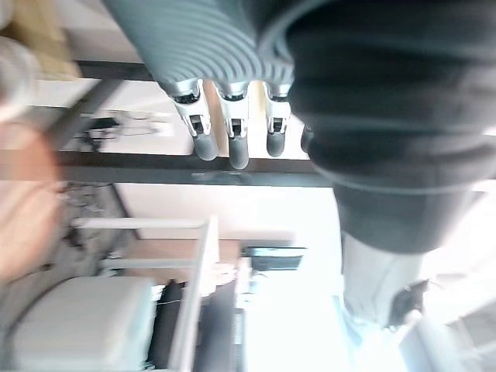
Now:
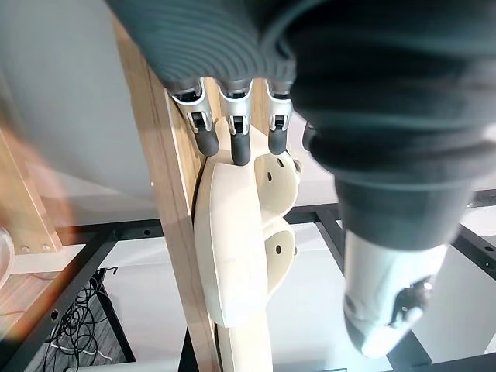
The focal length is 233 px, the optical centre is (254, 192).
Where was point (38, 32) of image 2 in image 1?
out of view
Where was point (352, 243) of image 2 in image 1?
on the gripper
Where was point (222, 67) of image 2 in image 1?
on the gripper
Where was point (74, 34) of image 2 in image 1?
out of view
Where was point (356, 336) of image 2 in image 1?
on the gripper
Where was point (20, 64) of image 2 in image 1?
out of view
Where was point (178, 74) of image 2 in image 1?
on the gripper
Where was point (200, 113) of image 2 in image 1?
on the gripper
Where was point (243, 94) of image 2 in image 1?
on the gripper
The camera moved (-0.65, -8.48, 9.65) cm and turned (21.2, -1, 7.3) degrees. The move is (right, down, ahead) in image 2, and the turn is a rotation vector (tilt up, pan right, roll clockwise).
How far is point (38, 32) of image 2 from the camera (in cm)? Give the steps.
In image 1: out of view, so can't triangulate
Depth by eye ~ 28.4 cm
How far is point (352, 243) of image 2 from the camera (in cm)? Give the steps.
In image 1: it moves with the camera, so can't triangulate
Depth by eye ~ 7.0 cm
